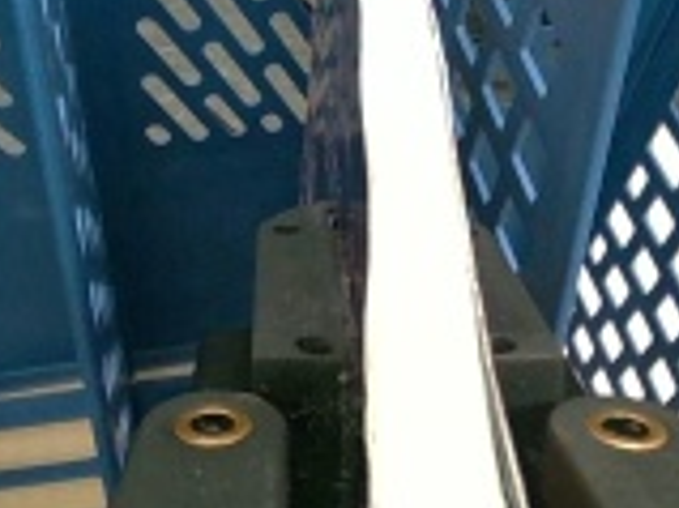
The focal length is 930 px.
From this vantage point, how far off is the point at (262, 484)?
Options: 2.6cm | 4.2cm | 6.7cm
6.7cm
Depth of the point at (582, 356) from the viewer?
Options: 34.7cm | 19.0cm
34.7cm
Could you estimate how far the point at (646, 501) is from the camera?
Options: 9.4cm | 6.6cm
6.6cm
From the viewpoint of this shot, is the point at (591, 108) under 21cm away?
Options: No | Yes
Yes
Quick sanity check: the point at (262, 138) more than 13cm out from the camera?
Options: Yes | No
Yes
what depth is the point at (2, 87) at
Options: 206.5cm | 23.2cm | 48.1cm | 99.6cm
23.2cm
